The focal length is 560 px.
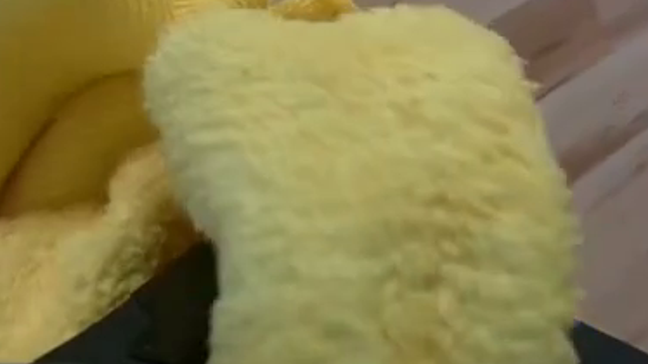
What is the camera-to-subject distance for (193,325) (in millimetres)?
67

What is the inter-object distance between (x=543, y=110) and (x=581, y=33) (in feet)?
0.141

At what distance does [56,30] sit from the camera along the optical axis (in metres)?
0.115

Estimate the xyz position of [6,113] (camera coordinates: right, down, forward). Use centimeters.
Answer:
(-7.3, -1.6, 12.1)

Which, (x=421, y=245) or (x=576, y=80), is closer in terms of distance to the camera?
(x=421, y=245)

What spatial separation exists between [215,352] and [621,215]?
279 mm

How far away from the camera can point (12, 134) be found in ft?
0.411

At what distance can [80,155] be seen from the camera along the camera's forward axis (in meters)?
0.128

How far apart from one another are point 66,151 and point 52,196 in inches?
0.45

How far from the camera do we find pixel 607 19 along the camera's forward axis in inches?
11.11

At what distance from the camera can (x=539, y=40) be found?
0.266 m

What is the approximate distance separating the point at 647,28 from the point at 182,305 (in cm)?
30.1

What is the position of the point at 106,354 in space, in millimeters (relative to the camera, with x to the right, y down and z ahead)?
(-23, 19, 59)

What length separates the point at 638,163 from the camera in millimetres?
298

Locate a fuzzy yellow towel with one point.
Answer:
(373, 205)

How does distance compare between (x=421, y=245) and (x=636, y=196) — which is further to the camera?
(x=636, y=196)

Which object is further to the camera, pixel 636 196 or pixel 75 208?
pixel 636 196

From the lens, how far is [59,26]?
0.376ft
